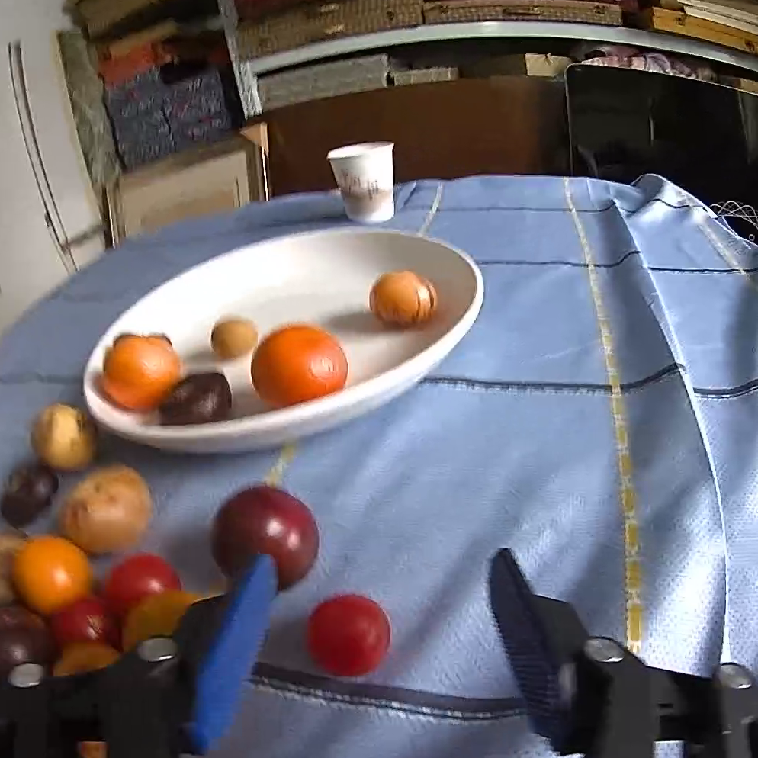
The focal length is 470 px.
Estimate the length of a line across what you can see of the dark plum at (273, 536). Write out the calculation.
True size ≈ 3.9 cm
Endpoints: (213, 523), (319, 546)
Size in the image = √((319 - 213)² + (546 - 523)²) = 108 px
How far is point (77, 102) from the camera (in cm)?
106.2
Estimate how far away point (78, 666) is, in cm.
11.2
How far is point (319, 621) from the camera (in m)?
0.14
